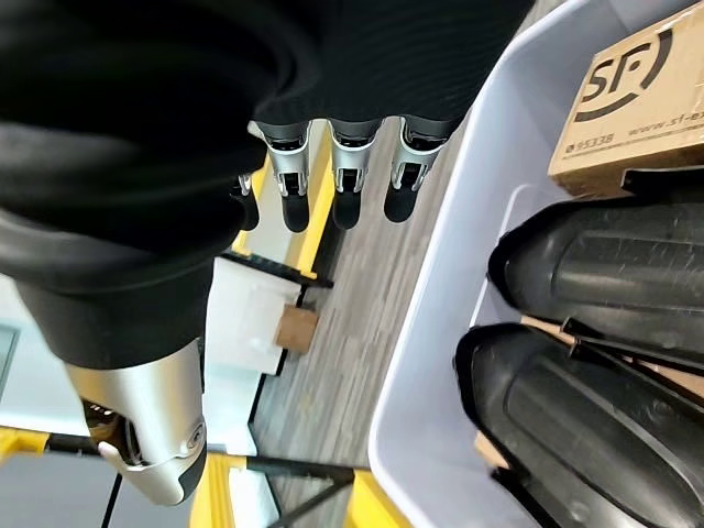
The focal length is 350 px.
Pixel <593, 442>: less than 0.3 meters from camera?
yes
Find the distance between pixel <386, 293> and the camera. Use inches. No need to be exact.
47 inches
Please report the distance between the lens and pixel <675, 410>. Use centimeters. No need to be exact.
18 centimeters
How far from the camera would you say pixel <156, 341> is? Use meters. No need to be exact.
0.06 meters
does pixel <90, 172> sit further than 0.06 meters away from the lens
no
